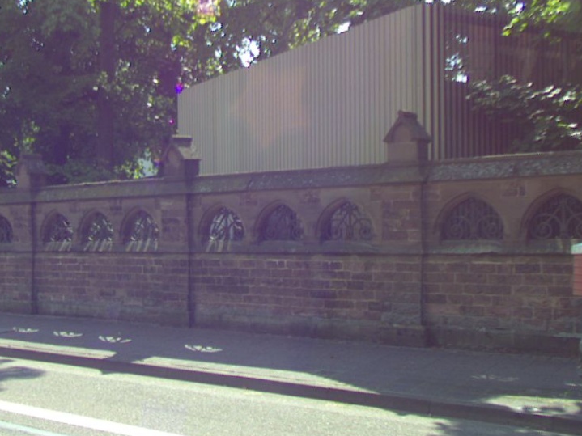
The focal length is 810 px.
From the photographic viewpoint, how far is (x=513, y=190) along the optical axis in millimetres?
9818

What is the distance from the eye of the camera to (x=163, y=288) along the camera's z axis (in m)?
12.2

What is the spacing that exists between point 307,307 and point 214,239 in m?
1.88

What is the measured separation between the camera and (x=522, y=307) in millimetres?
9805

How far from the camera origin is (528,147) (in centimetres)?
1187

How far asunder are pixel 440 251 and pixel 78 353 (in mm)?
4590

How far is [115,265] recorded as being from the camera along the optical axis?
42.0ft

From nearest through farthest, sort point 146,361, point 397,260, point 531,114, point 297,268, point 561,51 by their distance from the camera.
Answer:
point 146,361
point 397,260
point 297,268
point 531,114
point 561,51

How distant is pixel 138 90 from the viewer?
2030 centimetres

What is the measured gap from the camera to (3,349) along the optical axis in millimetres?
10485

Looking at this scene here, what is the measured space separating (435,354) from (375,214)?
3.24m

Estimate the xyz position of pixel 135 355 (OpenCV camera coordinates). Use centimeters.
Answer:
(-190, 165, 975)

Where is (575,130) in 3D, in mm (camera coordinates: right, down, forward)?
(4291, -1302, 13725)

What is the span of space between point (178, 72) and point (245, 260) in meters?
21.3

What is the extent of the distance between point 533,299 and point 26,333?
23.0 ft

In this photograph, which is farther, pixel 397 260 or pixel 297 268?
pixel 297 268

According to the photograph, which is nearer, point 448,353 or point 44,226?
point 448,353

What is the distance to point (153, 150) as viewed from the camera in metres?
41.8

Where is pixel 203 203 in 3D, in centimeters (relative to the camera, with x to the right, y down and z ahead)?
(-129, -21, 1190)

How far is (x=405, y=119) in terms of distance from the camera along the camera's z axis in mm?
12209

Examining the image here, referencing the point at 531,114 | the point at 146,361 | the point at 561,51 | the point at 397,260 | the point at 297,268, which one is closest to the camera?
the point at 146,361

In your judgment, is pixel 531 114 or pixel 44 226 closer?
pixel 531 114

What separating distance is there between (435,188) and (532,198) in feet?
3.52
